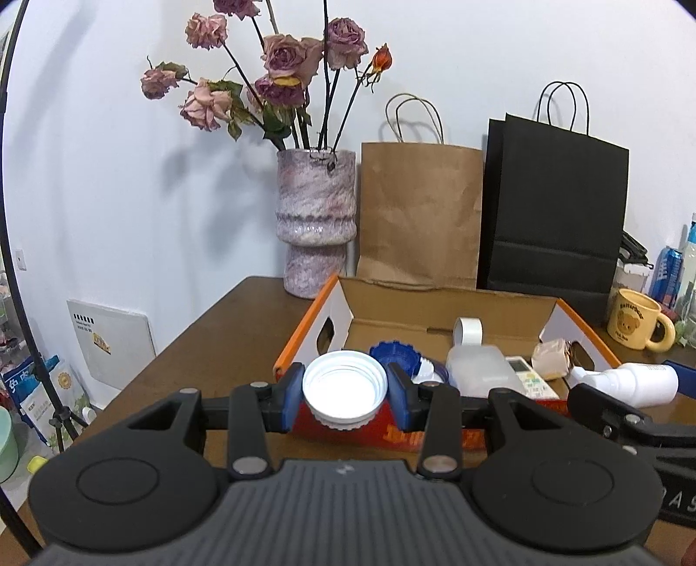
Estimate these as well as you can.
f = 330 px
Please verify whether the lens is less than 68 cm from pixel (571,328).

yes

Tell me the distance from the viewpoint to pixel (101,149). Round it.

approx. 61 cm

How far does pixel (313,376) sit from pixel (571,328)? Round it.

approx. 37 cm

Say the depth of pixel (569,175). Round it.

approx. 40 cm

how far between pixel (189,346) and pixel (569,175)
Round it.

approx. 61 cm

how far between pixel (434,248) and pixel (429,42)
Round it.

approx. 39 cm

